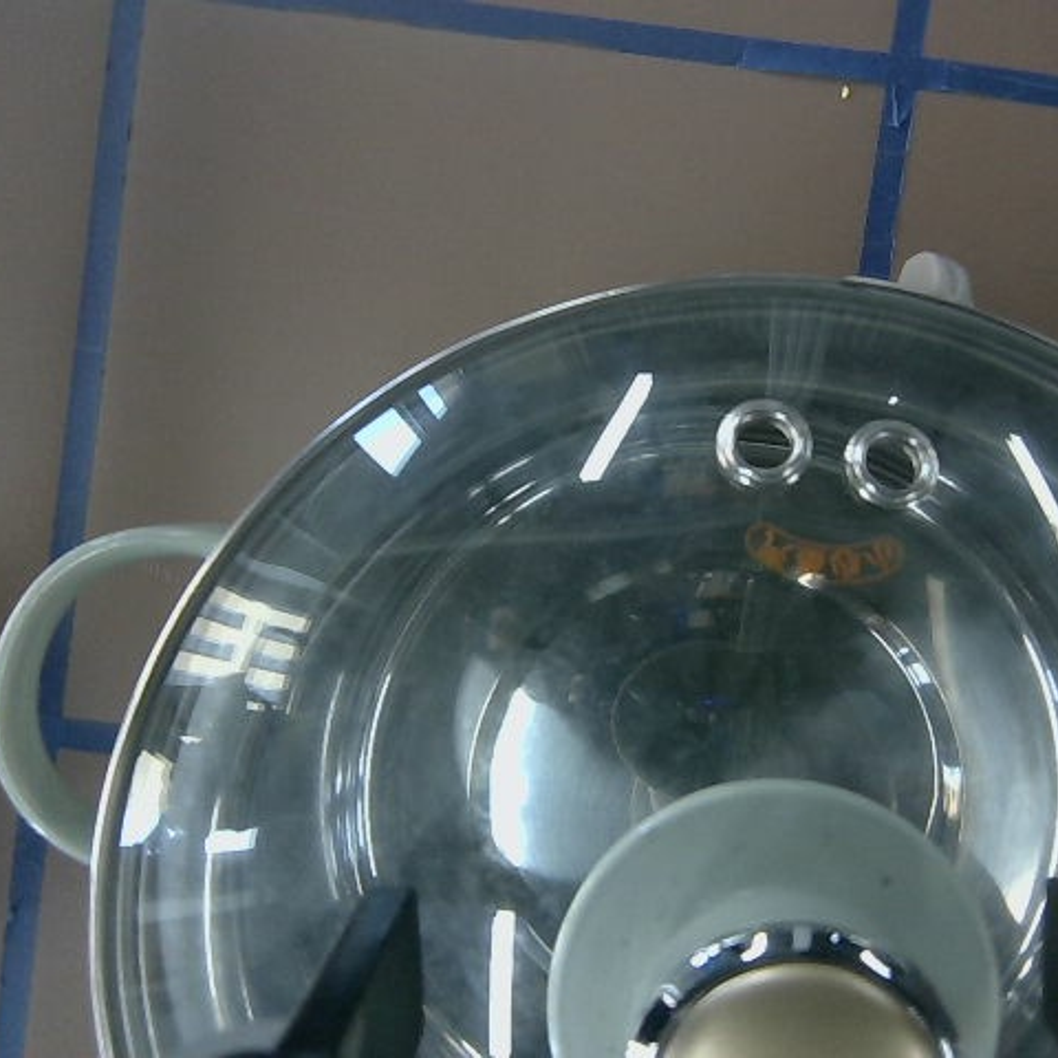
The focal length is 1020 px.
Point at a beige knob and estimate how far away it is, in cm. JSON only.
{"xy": [785, 1008], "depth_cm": 13.9}
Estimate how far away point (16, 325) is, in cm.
31.6
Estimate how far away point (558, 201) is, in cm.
31.7
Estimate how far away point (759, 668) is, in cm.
26.3
